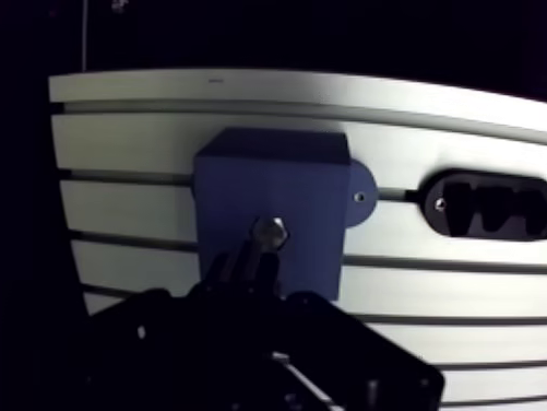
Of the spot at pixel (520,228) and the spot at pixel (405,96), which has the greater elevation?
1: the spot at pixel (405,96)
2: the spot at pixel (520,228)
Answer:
2
